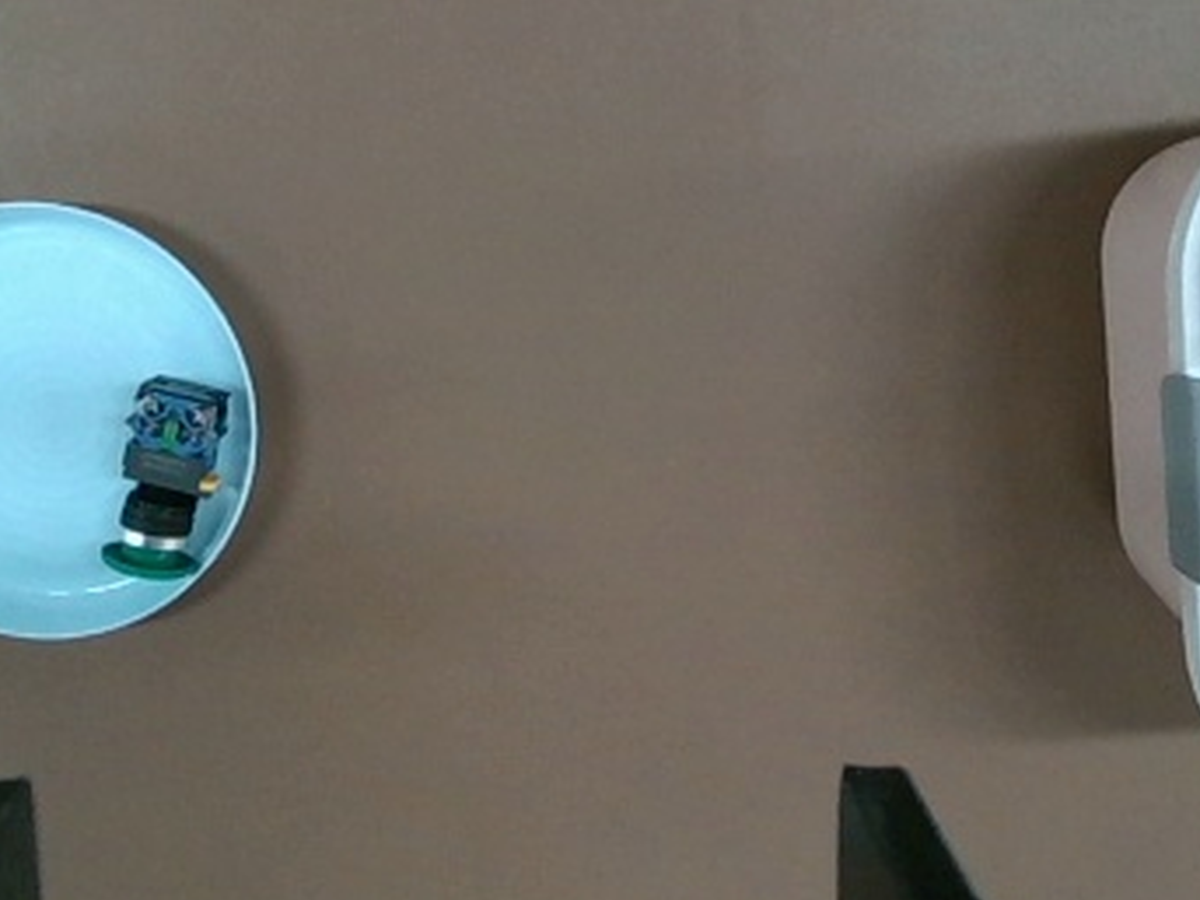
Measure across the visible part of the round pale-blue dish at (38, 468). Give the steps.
True size: about 18.3 cm
Endpoints: (38, 204), (38, 639)
Size in the image = 639 - 204 = 435 px
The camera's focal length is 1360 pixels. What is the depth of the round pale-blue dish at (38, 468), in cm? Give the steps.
Distance from the camera = focal length * true size / size in the image = 1360 * 18.3 / 435 = 57.2 cm
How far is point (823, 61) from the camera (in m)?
0.544
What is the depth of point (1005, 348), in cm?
55.4
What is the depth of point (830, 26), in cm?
54.2
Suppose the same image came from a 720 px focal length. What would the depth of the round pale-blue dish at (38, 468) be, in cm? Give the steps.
Distance from the camera = focal length * true size / size in the image = 720 * 18.3 / 435 = 30.3 cm
